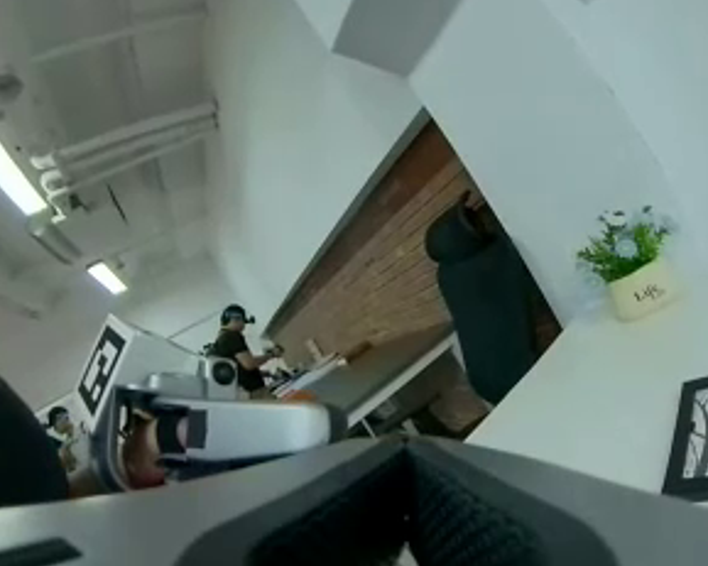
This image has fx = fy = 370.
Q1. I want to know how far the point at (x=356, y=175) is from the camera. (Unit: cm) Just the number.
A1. 142.4

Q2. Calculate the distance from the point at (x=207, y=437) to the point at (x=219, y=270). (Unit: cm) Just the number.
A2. 514.3

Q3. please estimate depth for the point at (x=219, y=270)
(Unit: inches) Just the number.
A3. 196.9

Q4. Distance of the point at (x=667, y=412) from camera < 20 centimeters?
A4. No

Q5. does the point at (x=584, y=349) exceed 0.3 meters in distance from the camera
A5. Yes

